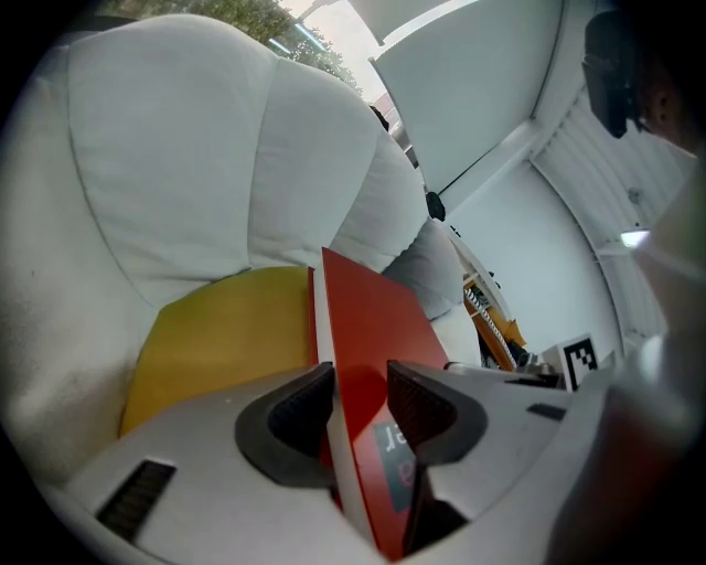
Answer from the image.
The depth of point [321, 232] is 10 inches.
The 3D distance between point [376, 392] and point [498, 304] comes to 25 inches.
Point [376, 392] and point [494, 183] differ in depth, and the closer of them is point [376, 392].
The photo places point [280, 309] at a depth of 6 inches.
